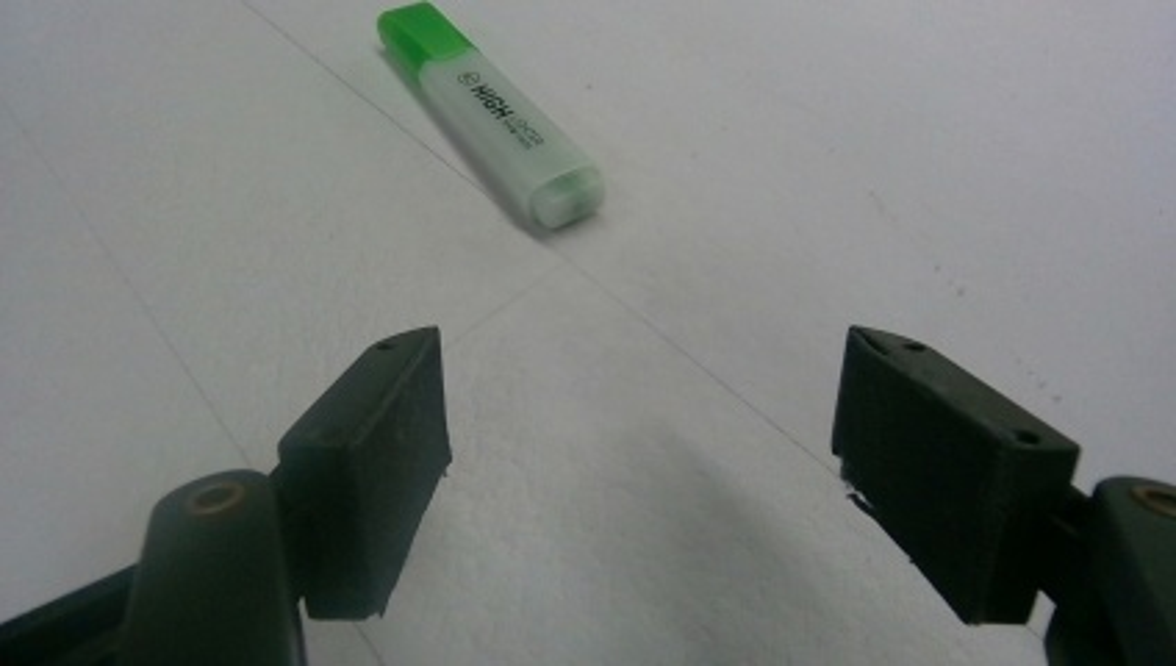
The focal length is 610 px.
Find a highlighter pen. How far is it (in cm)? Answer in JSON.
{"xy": [536, 167], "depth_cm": 17.1}
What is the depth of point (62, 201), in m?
0.18
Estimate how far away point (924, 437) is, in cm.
7.8
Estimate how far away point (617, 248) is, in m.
0.17
